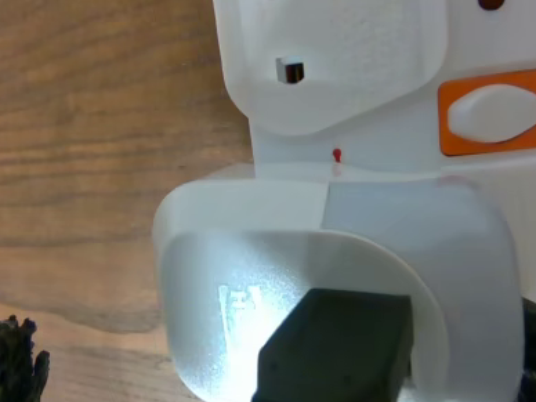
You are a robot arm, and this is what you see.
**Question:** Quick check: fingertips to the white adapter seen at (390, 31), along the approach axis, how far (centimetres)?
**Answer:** 2.4cm in the pointing direction.

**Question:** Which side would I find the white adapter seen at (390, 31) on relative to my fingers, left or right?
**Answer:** Right.

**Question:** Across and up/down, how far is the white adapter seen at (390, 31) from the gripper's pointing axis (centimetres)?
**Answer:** Move the gripper 3.1cm right and 6.1cm up.

